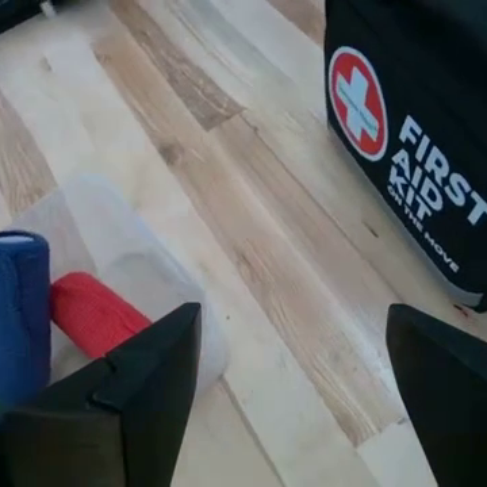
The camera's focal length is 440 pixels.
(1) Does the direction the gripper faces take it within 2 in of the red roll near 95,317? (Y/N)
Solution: N
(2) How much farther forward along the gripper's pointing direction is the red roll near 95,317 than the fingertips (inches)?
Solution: 5.4 in
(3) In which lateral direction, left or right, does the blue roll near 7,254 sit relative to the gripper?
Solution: left
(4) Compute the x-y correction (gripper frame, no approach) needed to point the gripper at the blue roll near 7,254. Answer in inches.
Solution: 5.6 in left and 1.2 in down
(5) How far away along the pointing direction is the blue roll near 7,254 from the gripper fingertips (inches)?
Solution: 4.8 in
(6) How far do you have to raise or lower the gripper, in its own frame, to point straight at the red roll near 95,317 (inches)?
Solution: 3.0 in down
